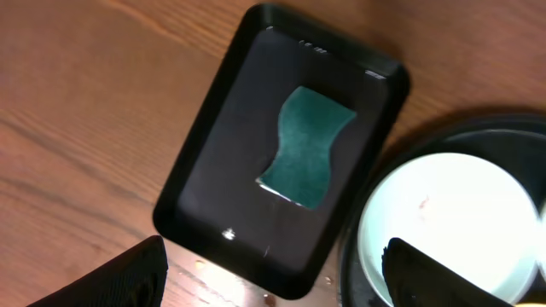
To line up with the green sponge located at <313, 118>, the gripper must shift right.
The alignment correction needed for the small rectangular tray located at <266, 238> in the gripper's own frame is 1.0 cm to the left and 16.1 cm down.
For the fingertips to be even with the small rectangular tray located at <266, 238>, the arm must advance 17.9 cm.
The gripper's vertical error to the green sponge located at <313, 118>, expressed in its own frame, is 2.2 cm down.
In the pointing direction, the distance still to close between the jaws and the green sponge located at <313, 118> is 20.7 cm.
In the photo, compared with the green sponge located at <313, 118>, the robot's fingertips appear lower.
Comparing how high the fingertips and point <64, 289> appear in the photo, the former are higher.
